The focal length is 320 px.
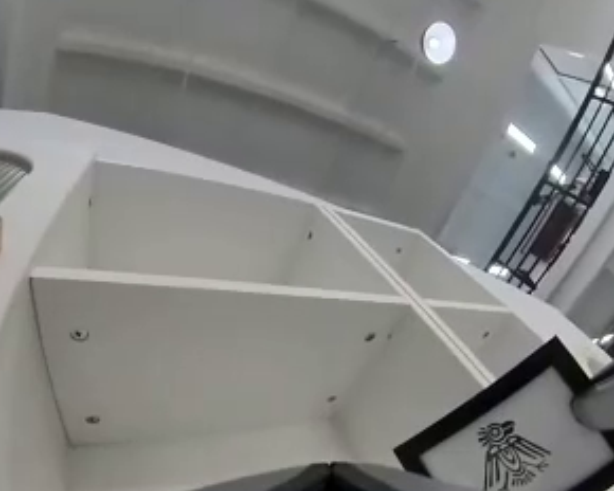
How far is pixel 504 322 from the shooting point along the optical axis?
1.698 feet

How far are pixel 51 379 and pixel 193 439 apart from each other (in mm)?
198

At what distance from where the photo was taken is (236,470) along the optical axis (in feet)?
1.105

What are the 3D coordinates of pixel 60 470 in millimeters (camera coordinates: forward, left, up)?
(222, 249, -203)

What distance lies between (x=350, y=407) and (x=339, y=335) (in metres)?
0.172

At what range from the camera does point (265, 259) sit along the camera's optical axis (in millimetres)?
642

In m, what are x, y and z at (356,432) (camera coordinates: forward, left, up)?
(0.424, -0.073, -0.283)

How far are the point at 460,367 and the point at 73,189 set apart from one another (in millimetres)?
470

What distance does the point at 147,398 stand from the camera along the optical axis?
0.296 metres

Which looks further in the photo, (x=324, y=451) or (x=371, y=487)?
(x=324, y=451)

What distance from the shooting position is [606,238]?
2.910 metres

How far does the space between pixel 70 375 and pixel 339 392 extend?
1.124 ft

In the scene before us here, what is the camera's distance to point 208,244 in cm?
58.3

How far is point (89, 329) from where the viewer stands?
23.6 cm

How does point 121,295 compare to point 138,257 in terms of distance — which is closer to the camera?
point 121,295

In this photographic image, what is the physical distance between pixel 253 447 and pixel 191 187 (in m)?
0.414

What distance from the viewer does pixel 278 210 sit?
1.985ft

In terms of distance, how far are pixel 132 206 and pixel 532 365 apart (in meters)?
0.564

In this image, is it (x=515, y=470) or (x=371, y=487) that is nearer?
(x=371, y=487)

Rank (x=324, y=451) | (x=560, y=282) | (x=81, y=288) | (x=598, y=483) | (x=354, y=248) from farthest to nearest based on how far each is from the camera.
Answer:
(x=560, y=282) > (x=354, y=248) > (x=324, y=451) > (x=81, y=288) > (x=598, y=483)

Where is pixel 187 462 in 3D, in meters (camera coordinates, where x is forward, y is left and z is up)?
(0.326, 0.155, -0.260)

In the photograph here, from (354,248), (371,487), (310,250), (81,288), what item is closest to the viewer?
(371,487)

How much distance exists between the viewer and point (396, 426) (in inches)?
14.15
